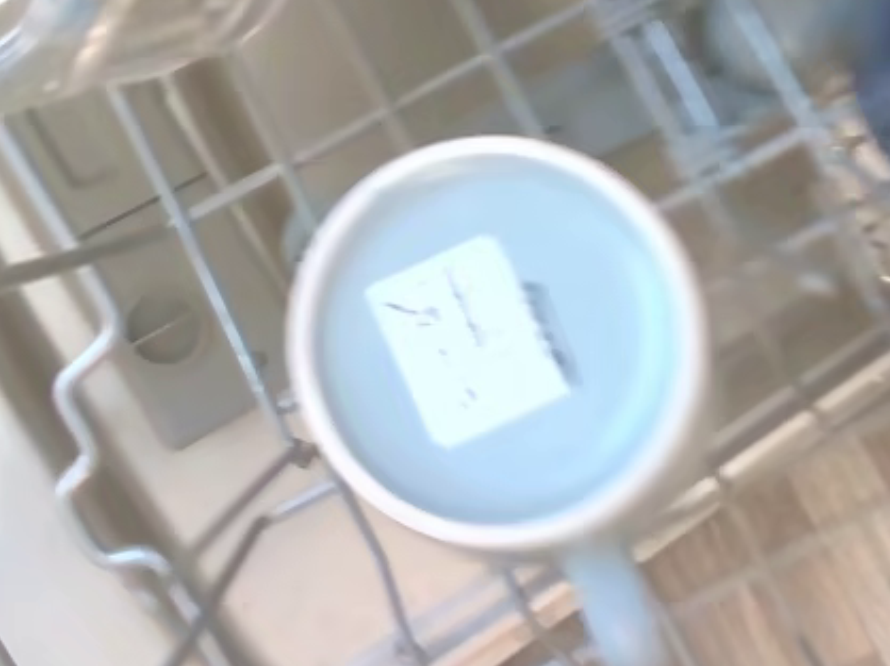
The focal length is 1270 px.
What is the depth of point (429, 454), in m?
0.237
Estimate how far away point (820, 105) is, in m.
0.351
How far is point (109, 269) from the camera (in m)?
0.557
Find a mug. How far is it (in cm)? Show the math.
Pixel: (495, 345)
Opposite edges: (327, 218), (688, 478)
Apparent span = sqrt((688 - 327)^2 + (478 - 218)^2) = 445 px
True span: about 8.5 cm
Depth = focal length * true span / apparent span = 1270 * 8.5 / 445 = 24.3 cm
